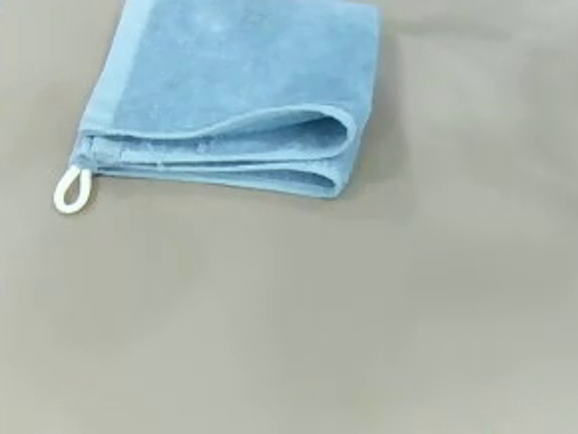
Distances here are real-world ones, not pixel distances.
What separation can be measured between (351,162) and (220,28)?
162 millimetres

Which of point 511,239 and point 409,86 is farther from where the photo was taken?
point 409,86

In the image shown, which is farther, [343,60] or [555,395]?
[343,60]

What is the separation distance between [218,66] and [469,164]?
18.3 centimetres

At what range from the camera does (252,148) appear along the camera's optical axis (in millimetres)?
446

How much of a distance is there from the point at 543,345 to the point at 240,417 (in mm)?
166

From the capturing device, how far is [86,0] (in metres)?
0.55

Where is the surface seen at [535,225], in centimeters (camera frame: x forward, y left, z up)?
(41.9, -14.8, -0.3)

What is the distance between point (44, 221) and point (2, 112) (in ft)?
0.36

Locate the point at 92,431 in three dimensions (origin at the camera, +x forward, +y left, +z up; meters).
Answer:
(0.335, 0.096, -0.104)

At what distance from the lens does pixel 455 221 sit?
1.373ft

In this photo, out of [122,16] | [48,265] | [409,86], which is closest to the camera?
[48,265]

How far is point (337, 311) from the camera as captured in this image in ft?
1.25

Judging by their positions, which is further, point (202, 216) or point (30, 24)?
point (30, 24)

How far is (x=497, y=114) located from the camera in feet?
1.56

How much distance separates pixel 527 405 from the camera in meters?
0.35

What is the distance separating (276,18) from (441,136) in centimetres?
15.7

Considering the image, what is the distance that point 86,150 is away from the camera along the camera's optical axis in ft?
1.46

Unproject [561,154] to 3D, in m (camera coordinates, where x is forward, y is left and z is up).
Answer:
(0.456, -0.180, 0.044)

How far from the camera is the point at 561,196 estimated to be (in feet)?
1.43

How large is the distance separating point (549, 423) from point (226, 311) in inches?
7.04

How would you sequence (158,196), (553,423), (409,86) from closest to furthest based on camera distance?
(553,423) < (158,196) < (409,86)

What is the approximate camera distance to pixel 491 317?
14.96 inches
